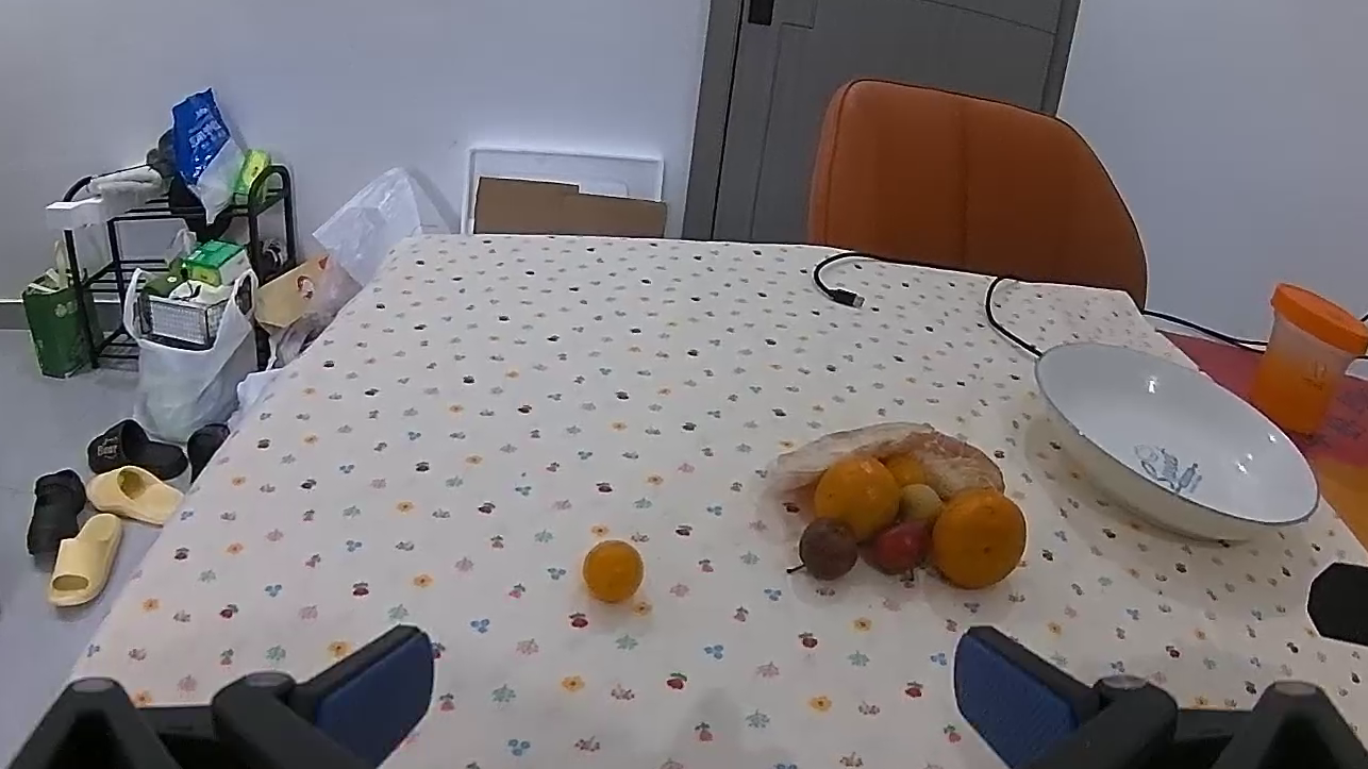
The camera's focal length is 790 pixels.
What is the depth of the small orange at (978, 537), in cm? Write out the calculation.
Actual span ≈ 4.2 cm
Edge pixels: (978, 489), (978, 587)
Span in the image = 587 - 489 = 98 px
Distance = focal length * actual span / span in the image = 790 * 4.2 / 98 = 33.9 cm
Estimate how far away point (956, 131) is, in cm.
81.4
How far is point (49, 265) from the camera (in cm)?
171.0
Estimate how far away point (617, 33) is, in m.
1.608
